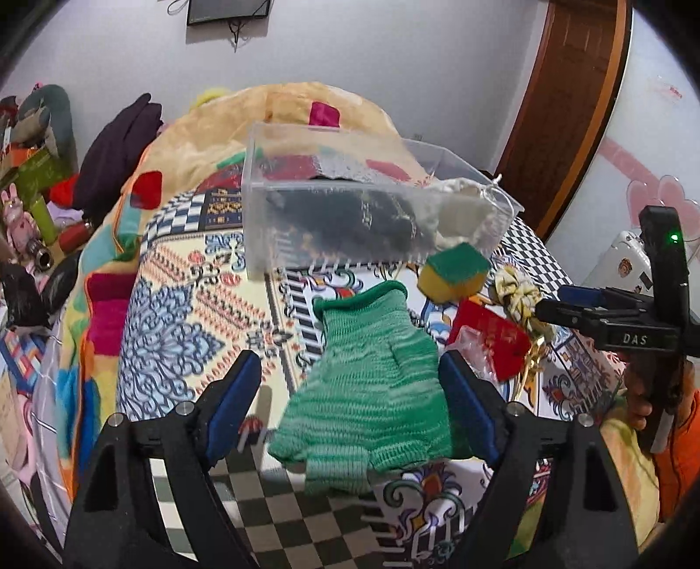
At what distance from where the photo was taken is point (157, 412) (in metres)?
0.11

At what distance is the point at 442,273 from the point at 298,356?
4.72 inches

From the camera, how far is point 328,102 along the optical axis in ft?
2.00

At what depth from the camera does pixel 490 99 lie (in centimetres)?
150.1

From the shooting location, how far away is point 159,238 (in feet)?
0.66

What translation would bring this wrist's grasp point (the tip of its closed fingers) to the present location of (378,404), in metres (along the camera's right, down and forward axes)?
(0.011, 0.013, -0.033)

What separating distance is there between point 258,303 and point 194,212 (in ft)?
0.46

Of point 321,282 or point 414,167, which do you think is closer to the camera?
point 321,282

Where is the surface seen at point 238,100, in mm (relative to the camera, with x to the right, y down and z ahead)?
(-286, -465, 529)

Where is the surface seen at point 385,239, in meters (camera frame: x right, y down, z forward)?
(0.028, -0.034, 0.209)

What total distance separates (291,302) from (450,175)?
270 mm

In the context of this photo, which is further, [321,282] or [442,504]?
[321,282]

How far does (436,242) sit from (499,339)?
102mm

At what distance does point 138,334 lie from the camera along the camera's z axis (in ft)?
0.45

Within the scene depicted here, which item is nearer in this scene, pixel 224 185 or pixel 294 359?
pixel 294 359

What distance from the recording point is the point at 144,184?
415 millimetres

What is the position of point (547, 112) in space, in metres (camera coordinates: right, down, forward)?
(1.467, -1.267, 1.288)

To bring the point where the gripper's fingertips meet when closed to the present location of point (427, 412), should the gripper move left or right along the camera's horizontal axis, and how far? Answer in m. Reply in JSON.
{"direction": "right", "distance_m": 0.030}

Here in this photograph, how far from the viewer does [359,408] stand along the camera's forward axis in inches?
3.84

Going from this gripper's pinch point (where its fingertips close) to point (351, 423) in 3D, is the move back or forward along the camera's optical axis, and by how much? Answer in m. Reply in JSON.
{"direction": "back", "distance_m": 0.036}

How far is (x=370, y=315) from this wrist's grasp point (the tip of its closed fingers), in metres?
0.03

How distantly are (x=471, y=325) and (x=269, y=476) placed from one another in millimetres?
169

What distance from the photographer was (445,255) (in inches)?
8.33

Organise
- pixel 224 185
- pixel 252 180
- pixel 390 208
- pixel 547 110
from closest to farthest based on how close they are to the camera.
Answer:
1. pixel 252 180
2. pixel 390 208
3. pixel 224 185
4. pixel 547 110

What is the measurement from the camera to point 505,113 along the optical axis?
162.9 centimetres

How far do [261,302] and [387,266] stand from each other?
111 mm

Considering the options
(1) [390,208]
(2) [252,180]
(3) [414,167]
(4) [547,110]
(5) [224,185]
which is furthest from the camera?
(4) [547,110]
